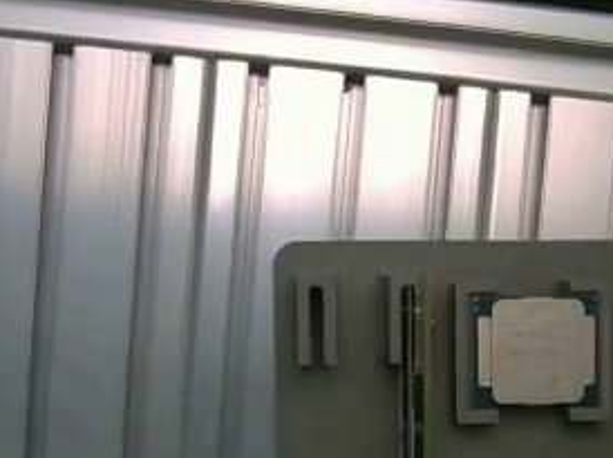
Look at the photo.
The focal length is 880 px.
What depth would a depth sensor at the camera report for the processor seen at (535, 351)?
A) 160 mm
B) 762 mm
C) 349 mm
D) 73 mm
C
How far does the camera sit from pixel (502, 443)?
A) 535 mm
B) 357 mm
B
For this image, determine the depth of pixel (569, 349).
A) 349 mm
B) 220 mm
A
Camera distance of pixel (202, 389)?
A) 80 mm
B) 171 mm
C) 366 mm
C
Depth reading at pixel (589, 325)?
A) 235 mm
B) 158 mm
C) 351 mm
C
Estimate the distance between the camera and pixel (376, 132).
A) 871 mm
B) 250 mm
C) 574 mm
D) 379 mm
D
From this vantage point, how far off is pixel (251, 423)?
A) 364 mm
B) 62 mm
C) 111 mm
D) 201 mm
A
